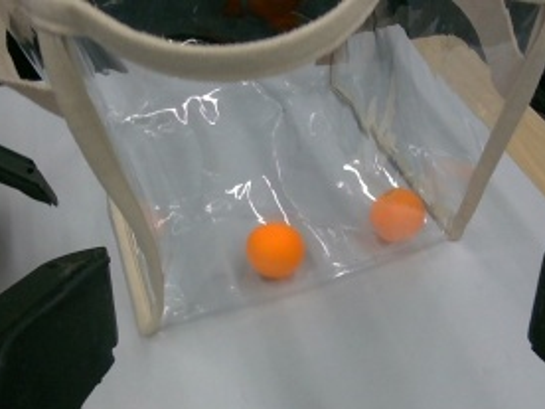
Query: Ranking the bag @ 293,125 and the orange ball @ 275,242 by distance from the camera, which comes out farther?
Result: That would be the bag.
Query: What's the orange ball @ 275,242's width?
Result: The orange ball @ 275,242: about 37 mm.
